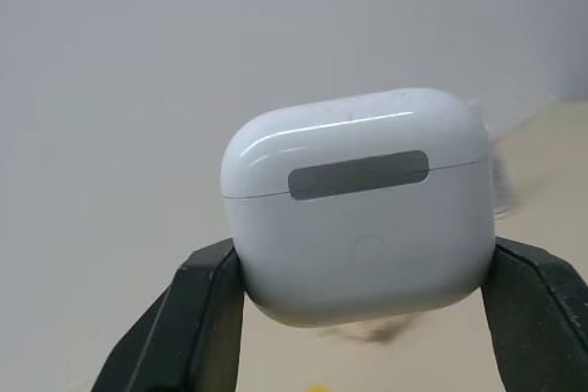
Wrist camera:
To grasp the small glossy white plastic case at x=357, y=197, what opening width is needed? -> 1.9 inches
